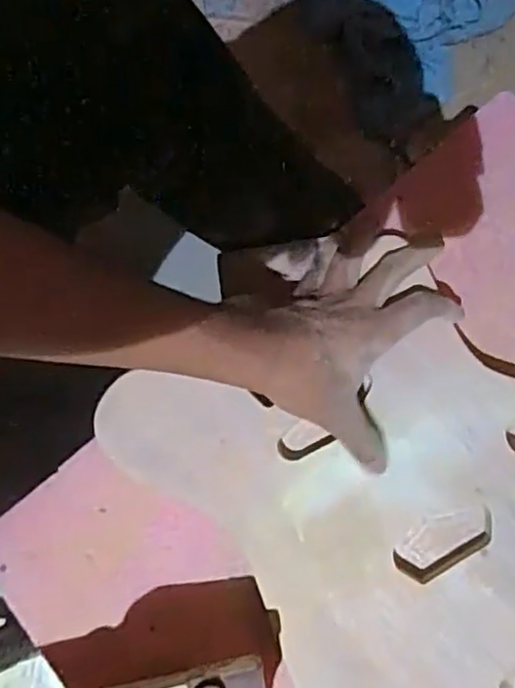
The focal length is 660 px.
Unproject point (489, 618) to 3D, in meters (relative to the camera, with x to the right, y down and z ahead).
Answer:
(0.156, 0.183, 0.436)

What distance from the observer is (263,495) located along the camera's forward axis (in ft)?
1.517

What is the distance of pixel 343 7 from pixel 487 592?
86.6 centimetres

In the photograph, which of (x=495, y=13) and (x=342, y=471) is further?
(x=495, y=13)

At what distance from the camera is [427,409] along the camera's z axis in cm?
45.4

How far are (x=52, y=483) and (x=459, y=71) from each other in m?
0.833

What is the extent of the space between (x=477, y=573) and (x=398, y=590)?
2.15 inches

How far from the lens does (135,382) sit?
47.7 cm

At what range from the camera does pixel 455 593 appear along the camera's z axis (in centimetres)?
43.8

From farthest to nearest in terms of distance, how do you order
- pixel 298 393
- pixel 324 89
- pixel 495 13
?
pixel 324 89 → pixel 495 13 → pixel 298 393

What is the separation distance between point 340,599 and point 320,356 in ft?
0.554

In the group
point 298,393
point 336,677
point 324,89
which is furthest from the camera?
point 324,89

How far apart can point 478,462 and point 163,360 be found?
9.04 inches

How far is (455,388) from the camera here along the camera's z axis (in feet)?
1.485

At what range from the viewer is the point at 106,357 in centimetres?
35.7

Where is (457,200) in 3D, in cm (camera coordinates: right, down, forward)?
(16.1, -11.5, 50.5)

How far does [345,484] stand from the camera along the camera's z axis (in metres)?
0.455

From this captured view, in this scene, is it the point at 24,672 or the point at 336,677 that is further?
the point at 24,672

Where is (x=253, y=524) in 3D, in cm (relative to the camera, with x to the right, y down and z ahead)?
(-0.1, 12.2, 46.3)

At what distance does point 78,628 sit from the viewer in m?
0.498

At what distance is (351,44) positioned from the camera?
98.3cm

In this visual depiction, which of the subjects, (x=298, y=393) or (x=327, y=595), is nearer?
(x=298, y=393)

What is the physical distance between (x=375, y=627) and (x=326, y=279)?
236 millimetres
